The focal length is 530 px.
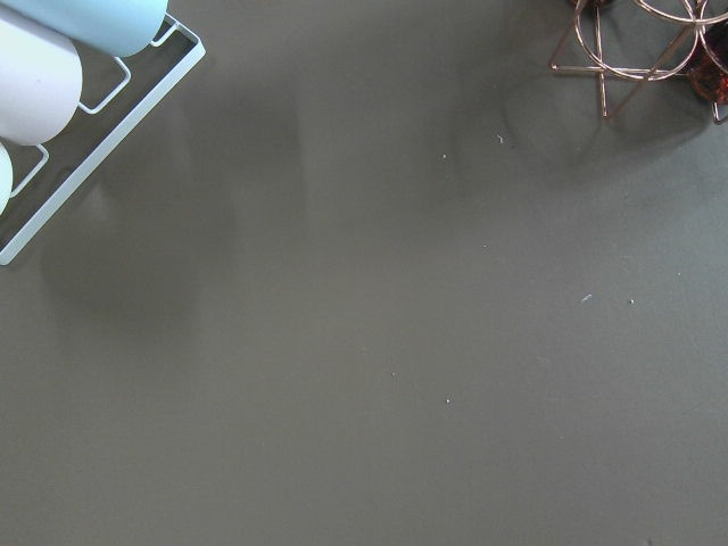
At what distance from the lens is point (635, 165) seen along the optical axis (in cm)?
40.8

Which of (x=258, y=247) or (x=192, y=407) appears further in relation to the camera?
(x=258, y=247)

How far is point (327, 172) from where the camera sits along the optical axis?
1.328 feet

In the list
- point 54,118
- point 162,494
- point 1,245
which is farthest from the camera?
point 1,245

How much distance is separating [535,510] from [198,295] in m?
0.278

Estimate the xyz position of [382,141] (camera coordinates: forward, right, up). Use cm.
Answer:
(41.0, 1.4, 10.4)

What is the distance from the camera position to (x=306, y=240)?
39.4 centimetres

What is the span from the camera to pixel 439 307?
0.384m

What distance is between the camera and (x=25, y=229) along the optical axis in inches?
15.19

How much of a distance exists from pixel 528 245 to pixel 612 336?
0.088 m

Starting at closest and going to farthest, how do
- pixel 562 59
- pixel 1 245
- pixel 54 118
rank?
pixel 54 118, pixel 1 245, pixel 562 59

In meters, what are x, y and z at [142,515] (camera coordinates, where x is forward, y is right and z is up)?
(0.354, -0.149, -0.161)

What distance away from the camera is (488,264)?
39.1 cm

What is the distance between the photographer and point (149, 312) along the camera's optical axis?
382 mm

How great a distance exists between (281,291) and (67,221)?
17.0cm

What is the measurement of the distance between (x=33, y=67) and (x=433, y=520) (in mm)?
368

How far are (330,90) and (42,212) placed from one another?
23.5 cm

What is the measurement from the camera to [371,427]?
1.204 ft

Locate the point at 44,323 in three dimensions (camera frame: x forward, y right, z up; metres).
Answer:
(0.380, -0.230, -0.034)

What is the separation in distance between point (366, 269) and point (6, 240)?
0.269 meters

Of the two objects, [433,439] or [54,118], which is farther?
[433,439]

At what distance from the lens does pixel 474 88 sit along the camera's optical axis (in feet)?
1.378

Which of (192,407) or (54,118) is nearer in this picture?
(54,118)
